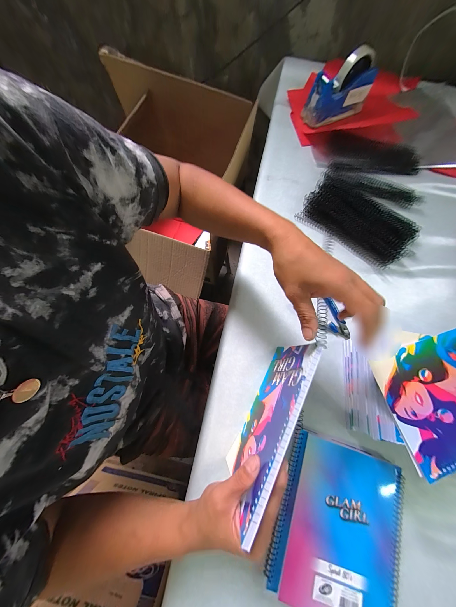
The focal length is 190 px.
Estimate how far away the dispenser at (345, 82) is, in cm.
47.5
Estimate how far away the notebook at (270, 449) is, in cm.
26.0
